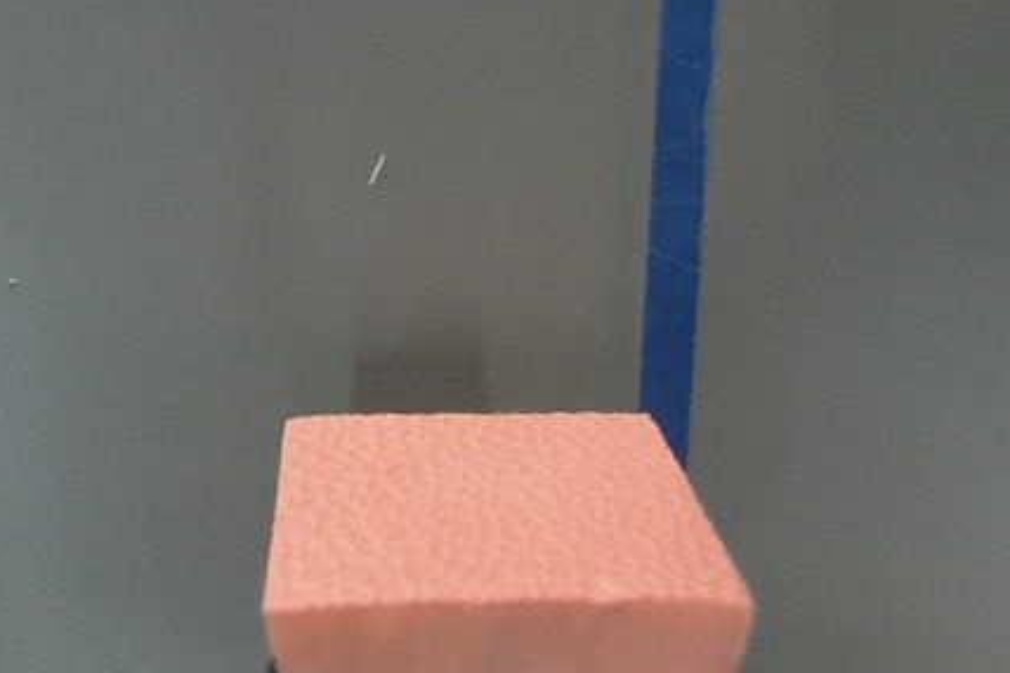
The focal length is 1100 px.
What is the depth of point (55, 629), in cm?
21.3
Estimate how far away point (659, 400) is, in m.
0.21
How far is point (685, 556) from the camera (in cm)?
14.0
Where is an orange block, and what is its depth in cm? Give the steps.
Pixel: (508, 603)
Edges: (272, 647), (744, 647)
Apparent size = 744 - 272 = 472 px
Actual size: about 5.7 cm
Depth = focal length * actual size / apparent size = 1100 * 5.7 / 472 = 13.3 cm
